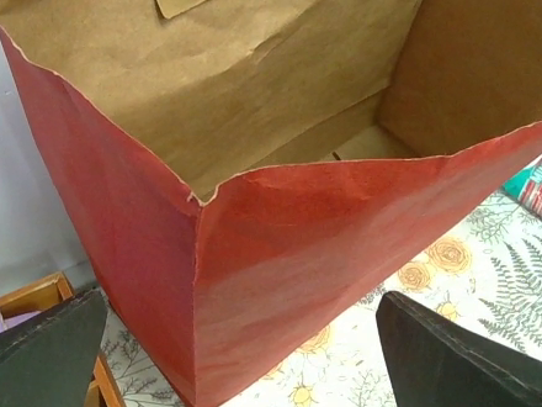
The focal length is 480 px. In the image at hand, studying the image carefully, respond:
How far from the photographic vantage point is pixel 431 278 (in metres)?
0.404

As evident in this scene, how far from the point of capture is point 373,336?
36.9 cm

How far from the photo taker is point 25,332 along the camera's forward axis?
0.331ft

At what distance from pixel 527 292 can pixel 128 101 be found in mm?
352

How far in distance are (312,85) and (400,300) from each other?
0.251 meters

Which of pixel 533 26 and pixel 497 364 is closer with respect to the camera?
pixel 497 364

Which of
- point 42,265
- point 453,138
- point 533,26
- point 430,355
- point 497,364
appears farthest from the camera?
point 453,138

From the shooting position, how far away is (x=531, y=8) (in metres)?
0.316

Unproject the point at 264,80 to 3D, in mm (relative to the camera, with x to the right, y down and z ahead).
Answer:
(-5, -77, 309)

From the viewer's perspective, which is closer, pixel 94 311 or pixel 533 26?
pixel 94 311

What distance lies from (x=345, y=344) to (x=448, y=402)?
273mm

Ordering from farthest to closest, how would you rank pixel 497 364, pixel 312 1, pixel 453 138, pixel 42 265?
pixel 453 138, pixel 42 265, pixel 312 1, pixel 497 364

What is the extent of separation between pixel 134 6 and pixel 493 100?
267mm

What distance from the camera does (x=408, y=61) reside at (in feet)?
1.361

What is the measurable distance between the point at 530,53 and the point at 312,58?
0.468 ft

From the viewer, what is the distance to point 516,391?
2.95 inches

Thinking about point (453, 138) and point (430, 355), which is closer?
point (430, 355)

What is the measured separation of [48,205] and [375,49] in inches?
10.64

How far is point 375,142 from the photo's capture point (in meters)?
0.462

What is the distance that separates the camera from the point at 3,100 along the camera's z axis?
25.4 centimetres

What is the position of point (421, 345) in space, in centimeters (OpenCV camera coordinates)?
(3.6, 3.4, 11.4)

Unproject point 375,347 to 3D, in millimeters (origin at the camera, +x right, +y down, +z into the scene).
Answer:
(80, 110, 363)

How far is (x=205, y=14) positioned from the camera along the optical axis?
0.245m
